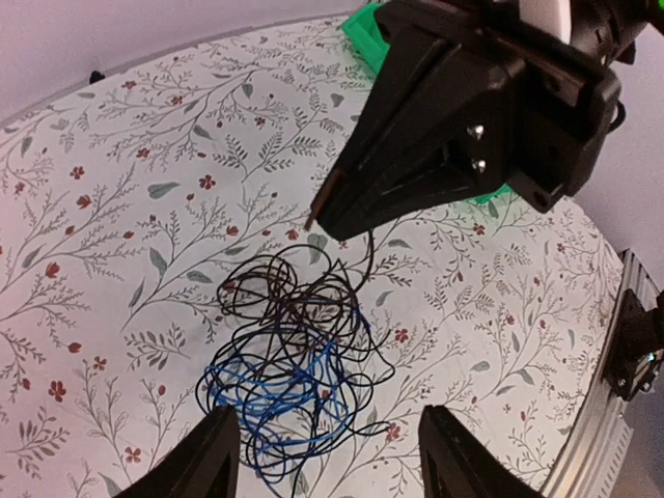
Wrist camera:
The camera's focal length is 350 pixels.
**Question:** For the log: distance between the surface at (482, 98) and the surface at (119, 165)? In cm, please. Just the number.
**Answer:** 34.1

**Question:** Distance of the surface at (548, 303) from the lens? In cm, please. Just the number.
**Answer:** 38.4

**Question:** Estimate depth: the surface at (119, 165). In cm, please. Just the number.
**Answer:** 31.2

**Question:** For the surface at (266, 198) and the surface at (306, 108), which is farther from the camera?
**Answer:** surface at (306, 108)

